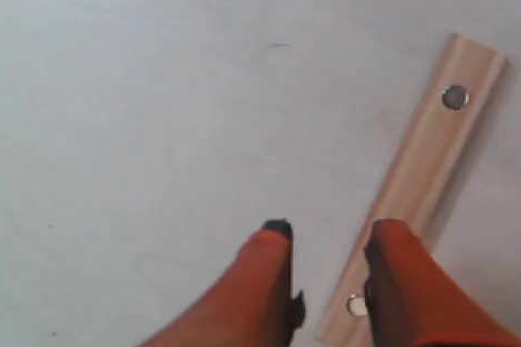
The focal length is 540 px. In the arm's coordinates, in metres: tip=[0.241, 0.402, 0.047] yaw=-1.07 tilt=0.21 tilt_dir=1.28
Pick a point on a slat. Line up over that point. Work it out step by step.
Slat: pixel (424, 160)
Going straight down, the gripper lands at: (358, 180)
Error right in the image ~ 0.021 m
Error up in the image ~ 0.009 m
Image right, in the arm's axes = (cos(yaw), sin(yaw)) = (cos(-1.07), sin(-1.07)) = (0.480, -0.877)
Image up, in the arm's axes = (-sin(yaw), cos(yaw)) = (0.877, 0.480)
Move = error right * image right + error up * image up = 0.021 * (0.480, -0.877) + 0.009 * (0.877, 0.480) = (0.018, -0.014) m
Goal = tip + move = (0.241, 0.402) + (0.018, -0.014) = (0.259, 0.388) m
Length of the move = sqrt(0.018**2 + (-0.014)**2) = 0.023 m
Lined up before moving (within 0.02 m)? 0.023 >= 0.02, so no
